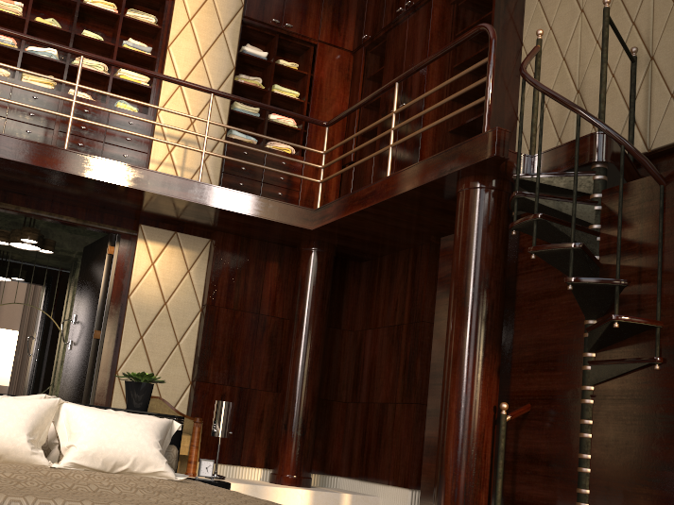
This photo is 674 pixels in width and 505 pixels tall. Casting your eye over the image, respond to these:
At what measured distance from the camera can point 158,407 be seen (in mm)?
6253

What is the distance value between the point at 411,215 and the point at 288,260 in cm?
157

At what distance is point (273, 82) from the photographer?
25.4 feet

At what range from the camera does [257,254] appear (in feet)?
22.6

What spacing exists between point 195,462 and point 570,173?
10.7ft

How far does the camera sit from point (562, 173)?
4553 mm

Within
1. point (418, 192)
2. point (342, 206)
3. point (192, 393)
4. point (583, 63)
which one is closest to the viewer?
point (418, 192)

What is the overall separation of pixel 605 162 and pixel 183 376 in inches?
142

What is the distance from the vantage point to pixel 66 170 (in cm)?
560

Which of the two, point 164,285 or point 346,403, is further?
point 346,403

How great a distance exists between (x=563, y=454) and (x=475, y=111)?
3206 millimetres

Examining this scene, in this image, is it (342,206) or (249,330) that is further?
(249,330)

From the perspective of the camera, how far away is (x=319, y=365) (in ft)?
21.6

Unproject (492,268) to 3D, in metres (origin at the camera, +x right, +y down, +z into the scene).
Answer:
(0.86, 0.09, 4.72)

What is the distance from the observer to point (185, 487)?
9.65 ft

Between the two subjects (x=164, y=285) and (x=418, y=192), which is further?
(x=164, y=285)

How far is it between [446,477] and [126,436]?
190 cm

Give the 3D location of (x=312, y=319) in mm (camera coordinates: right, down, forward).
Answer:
(-196, 530, 6601)

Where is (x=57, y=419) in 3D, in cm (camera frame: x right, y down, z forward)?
(-116, 69, 340)

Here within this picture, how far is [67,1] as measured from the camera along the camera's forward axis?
6.73 metres

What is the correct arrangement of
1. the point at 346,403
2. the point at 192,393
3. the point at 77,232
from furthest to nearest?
1. the point at 77,232
2. the point at 346,403
3. the point at 192,393

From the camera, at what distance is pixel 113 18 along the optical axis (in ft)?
22.8

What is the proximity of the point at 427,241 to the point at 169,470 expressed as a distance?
346 cm
